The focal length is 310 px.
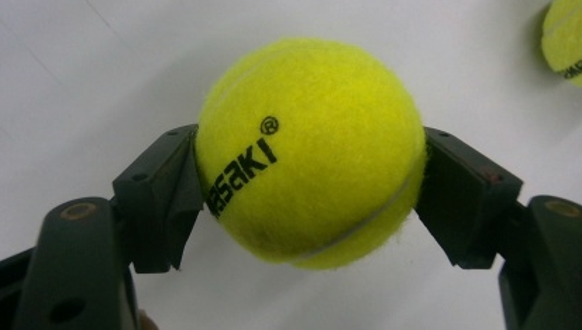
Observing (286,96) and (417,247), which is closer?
(286,96)

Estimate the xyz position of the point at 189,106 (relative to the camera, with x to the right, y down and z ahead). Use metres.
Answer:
(-0.046, -0.027, 0.139)

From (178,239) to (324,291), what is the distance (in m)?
0.10

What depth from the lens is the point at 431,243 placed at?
0.18 m

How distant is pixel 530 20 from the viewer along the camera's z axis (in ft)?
0.57

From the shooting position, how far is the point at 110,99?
0.430ft

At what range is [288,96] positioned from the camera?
0.08m

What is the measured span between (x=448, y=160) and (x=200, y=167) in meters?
0.07

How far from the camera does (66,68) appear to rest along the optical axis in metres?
0.13

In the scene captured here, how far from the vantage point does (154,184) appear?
7.2 centimetres

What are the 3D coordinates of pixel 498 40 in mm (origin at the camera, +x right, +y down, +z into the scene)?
(117, -70, 171)

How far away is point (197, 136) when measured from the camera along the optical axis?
9.8 centimetres

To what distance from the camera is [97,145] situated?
0.433 feet

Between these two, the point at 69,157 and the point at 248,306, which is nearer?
the point at 69,157

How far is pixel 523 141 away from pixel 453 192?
14.0 cm

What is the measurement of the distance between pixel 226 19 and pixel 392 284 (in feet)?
0.54

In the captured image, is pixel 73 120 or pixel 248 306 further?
pixel 248 306
